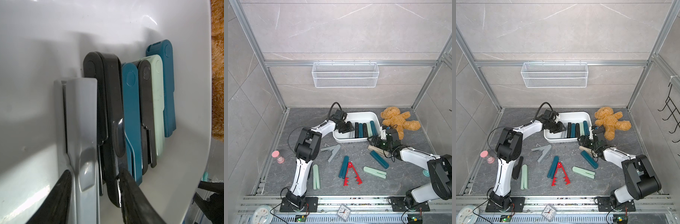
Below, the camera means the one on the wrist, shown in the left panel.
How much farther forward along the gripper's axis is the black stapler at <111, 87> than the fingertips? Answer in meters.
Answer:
The black stapler at <111, 87>: 0.040 m.
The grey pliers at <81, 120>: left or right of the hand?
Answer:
My answer: left.
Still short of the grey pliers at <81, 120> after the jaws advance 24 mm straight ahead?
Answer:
no
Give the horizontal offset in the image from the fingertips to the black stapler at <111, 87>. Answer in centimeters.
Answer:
Maybe 1.3 cm right.
